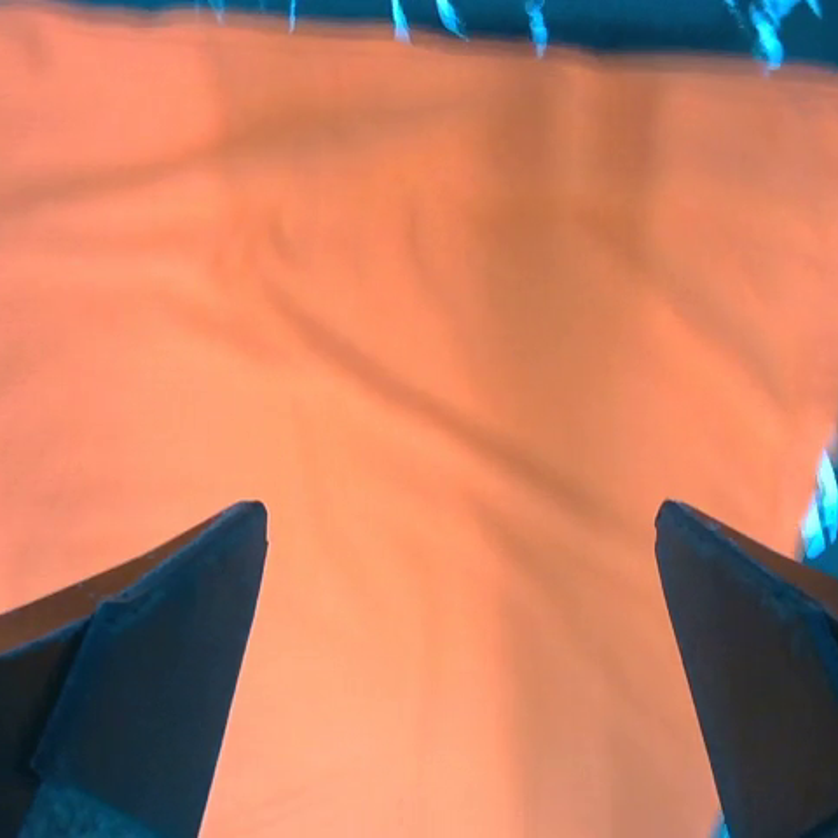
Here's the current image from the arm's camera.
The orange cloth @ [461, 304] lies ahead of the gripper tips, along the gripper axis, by 0.126 m.
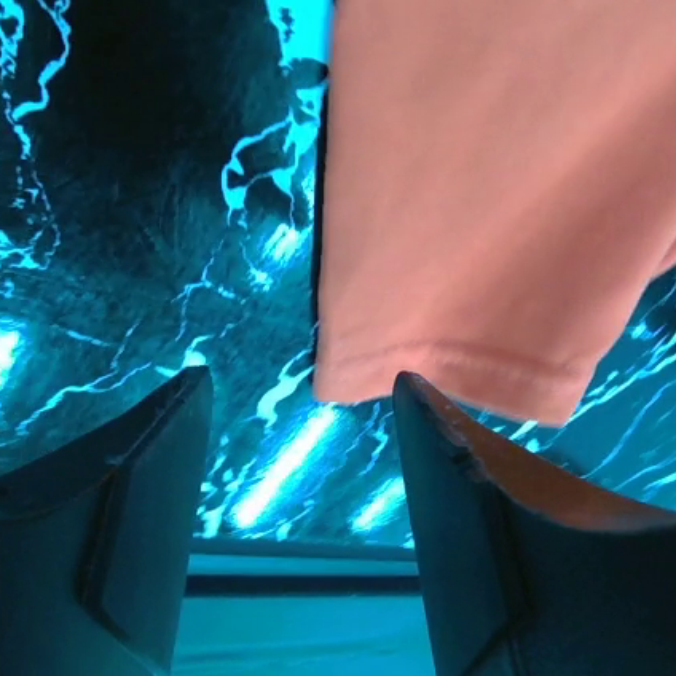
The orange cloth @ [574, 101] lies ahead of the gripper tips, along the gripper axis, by 0.058 m.
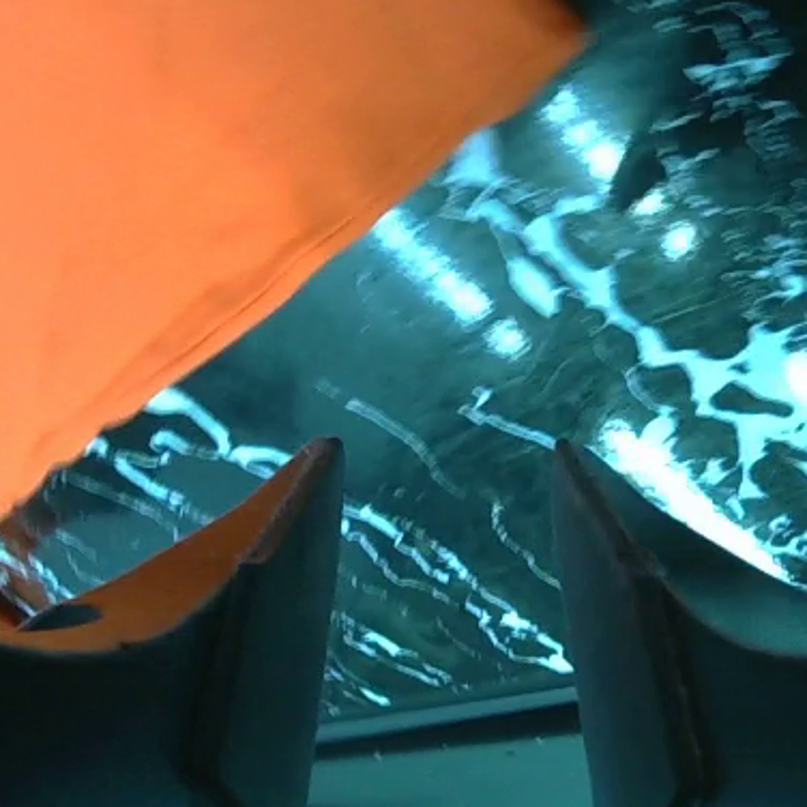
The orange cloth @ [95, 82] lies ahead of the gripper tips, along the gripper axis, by 0.068 m.
